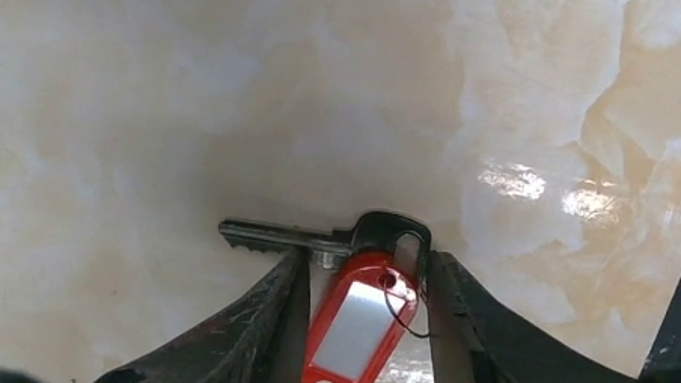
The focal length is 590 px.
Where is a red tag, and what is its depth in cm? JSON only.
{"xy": [353, 333], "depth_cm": 15.3}
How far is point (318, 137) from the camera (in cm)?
14.0
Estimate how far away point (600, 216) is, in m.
0.147
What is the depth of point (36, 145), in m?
0.140
